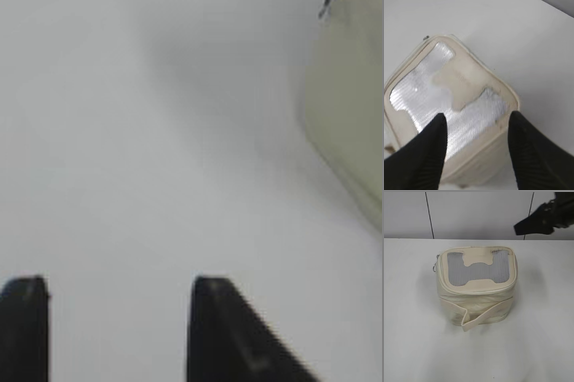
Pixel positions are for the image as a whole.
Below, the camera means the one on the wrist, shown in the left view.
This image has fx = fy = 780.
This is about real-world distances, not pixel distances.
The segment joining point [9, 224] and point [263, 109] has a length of 18.5cm.
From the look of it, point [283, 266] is 43.6cm from the camera.
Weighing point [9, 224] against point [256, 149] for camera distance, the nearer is point [9, 224].
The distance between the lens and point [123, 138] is 47.8cm.
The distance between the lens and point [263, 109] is 51.3cm.
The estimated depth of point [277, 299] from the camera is 42.1cm.
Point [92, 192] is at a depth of 44.7cm.
